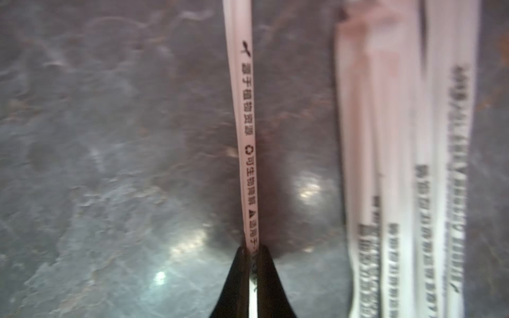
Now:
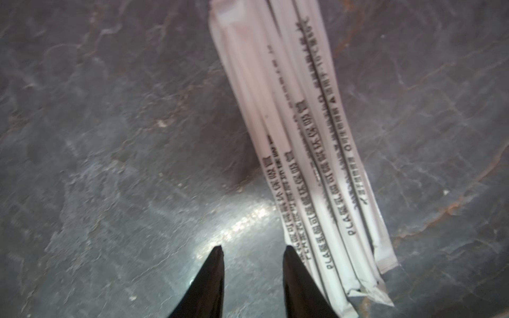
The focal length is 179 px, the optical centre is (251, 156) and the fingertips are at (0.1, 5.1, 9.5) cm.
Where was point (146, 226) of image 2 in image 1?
[176, 274]
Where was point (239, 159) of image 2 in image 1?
[320, 214]
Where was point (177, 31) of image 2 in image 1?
[287, 40]
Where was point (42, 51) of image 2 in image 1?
[85, 19]
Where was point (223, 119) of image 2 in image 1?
[313, 162]
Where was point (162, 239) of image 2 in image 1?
[192, 292]
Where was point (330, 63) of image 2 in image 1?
[471, 126]
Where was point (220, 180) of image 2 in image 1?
[288, 234]
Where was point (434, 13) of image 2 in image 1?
out of view
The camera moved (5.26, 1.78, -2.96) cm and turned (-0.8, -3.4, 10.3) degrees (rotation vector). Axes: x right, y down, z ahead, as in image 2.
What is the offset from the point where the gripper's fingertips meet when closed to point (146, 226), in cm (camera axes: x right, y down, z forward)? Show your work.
In image 1: (176, 274)
Lens distortion: small
Corrected for the turn = (176, 274) rotated by (0.8, 3.4, -10.3) degrees = (210, 278)
Disparity in x = 210 − 146 = 64 px
Pixels from centre = 210 − 251 = -41 px
Depth = (focal length × move right − pixels from centre × move ahead) / disparity = (179 × 5.26 − (-41) × (-2.96)) / 64 = (941.54 − 121.36) / 64 = 820.18 / 64 = 12.8 cm
Right of the camera ≈ -7.5 cm
Down from the camera ≈ 4.7 cm
From the fingertips = (right, down, depth) − fingertips = (-7.5, 4.7, 12.8) − (0.1, 5.1, 9.5) = (-7.6, -0.4, 3.3) cm
Between the fingers? no
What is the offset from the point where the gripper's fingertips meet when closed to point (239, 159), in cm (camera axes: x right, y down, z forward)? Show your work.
In image 1: (320, 214)
Lens distortion: small
Corrected for the turn = (320, 214) rotated by (0.8, 3.4, -10.3) degrees = (342, 198)
Disparity in x = 342 − 239 = 103 px
Pixels from centre = 342 − 251 = 91 px
Depth = (focal length × move right − pixels from centre × move ahead) / disparity = (179 × 5.26 − 91 × (-2.96)) / 103 = (941.54 − (-269.36)) / 103 = 1210.9 / 103 = 11.8 cm
Right of the camera = (x − centre x) × depth / focal length = (239 − 251) × 11.8 / 179 = -0.8 cm
Down from the camera = (y − centre y) × depth / focal length = (159 − 156) × 11.8 / 179 = 0.2 cm
From the fingertips = (right, down, depth) − fingertips = (-0.8, 0.2, 11.8) − (0.1, 5.1, 9.5) = (-0.9, -4.9, 2.3) cm
Between the fingers? no
